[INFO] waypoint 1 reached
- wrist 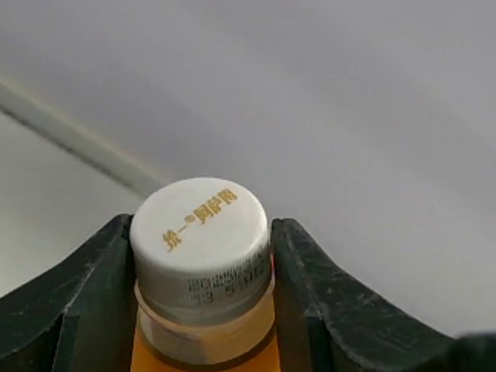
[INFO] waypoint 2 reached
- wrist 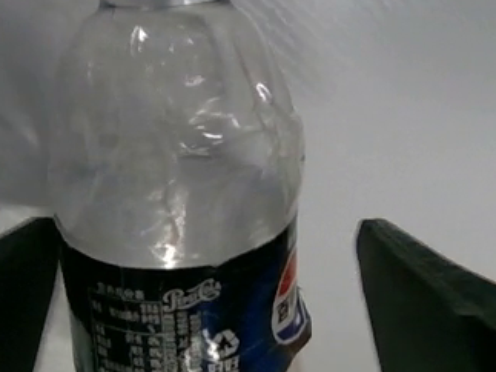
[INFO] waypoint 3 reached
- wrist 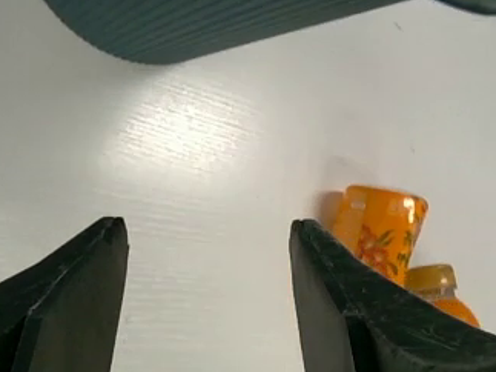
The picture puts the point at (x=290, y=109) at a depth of 44.8 cm.
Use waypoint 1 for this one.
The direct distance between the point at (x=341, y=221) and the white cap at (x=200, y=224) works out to 55.3 cm.
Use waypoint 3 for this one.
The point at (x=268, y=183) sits 43.3 cm from the camera.
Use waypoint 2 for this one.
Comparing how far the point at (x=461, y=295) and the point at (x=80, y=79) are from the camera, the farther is the point at (x=80, y=79).
